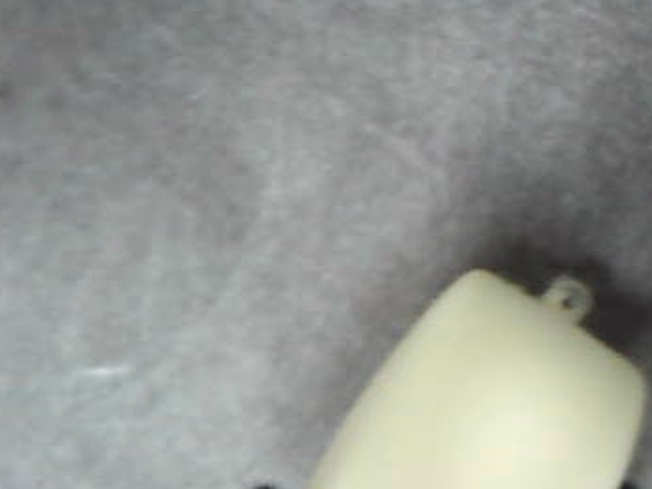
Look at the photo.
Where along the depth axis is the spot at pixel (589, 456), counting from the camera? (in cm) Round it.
around 10 centimeters
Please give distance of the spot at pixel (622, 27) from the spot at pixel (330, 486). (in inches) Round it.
around 3 inches
